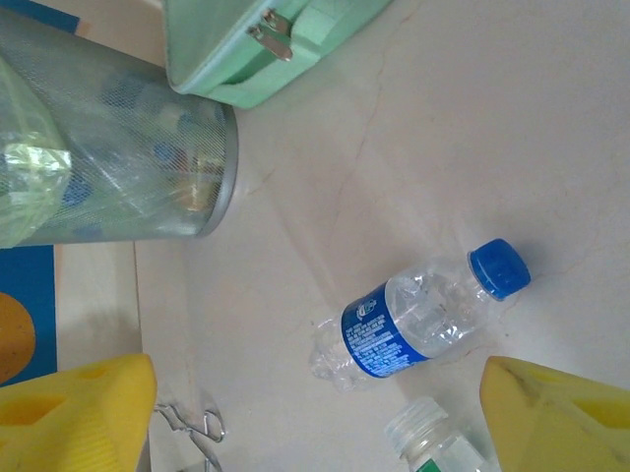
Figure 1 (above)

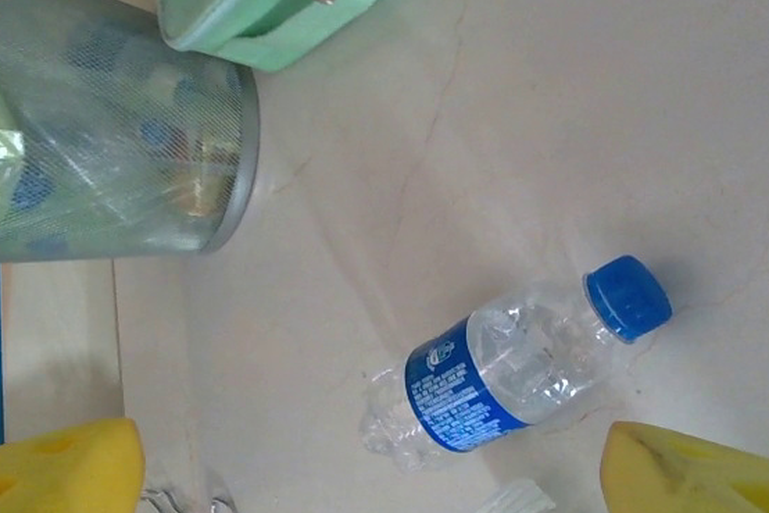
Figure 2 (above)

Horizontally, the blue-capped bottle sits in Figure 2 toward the right.
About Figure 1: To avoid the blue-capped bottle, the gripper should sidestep left.
